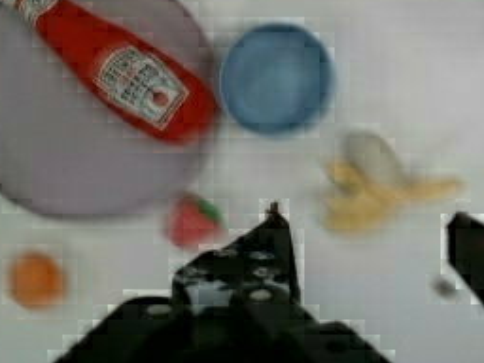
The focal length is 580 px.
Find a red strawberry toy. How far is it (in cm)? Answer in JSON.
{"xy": [193, 222], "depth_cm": 55.0}
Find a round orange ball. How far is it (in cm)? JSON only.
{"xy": [34, 278], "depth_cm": 55.0}
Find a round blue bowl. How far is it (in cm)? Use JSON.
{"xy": [275, 78], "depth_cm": 56.0}
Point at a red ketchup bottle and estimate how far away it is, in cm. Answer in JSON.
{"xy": [110, 61], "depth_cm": 53.2}
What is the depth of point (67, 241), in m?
0.567
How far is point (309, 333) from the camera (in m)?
0.088
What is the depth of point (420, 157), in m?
0.572
